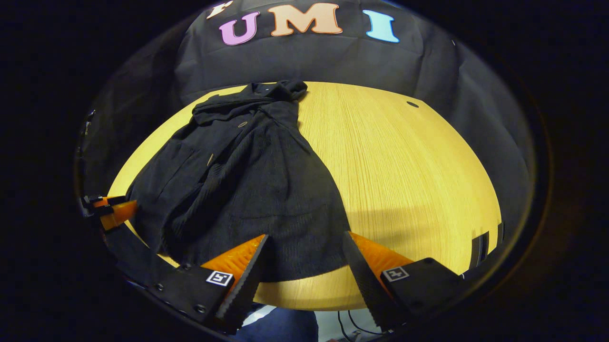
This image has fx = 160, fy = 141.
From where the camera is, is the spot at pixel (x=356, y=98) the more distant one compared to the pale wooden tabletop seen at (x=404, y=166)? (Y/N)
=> Y
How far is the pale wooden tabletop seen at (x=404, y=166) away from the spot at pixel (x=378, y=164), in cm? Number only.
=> 4.8
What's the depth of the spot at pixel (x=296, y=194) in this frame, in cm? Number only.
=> 17.5
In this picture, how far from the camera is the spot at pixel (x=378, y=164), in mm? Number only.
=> 207
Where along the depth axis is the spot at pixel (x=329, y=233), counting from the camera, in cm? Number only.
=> 14.6
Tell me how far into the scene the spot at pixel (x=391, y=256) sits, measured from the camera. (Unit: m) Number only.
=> 0.089
